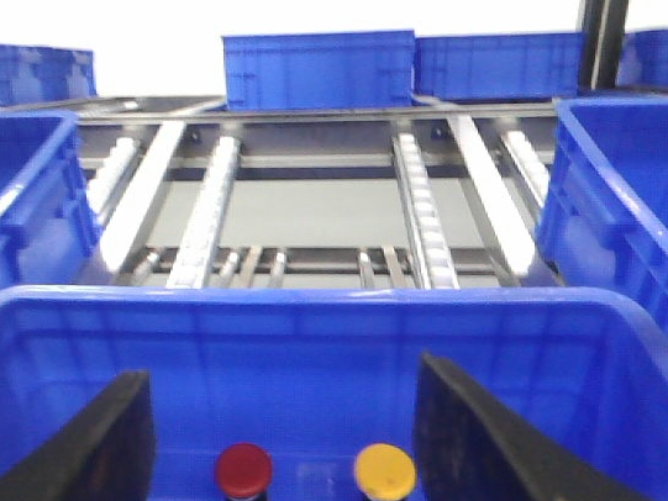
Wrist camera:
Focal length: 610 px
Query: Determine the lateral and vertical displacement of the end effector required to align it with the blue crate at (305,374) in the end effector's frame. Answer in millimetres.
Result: 20 millimetres right, 171 millimetres down
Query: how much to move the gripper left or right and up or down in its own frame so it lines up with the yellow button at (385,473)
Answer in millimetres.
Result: 69 millimetres right, 202 millimetres down
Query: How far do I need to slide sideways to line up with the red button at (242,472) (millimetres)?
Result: 23 millimetres left
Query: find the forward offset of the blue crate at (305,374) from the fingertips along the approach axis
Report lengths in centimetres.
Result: about 27.8 centimetres
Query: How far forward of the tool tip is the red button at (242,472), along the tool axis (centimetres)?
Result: about 22.0 centimetres
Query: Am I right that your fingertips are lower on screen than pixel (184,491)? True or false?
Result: false
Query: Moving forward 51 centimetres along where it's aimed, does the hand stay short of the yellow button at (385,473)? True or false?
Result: false
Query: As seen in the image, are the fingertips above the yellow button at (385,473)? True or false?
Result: true
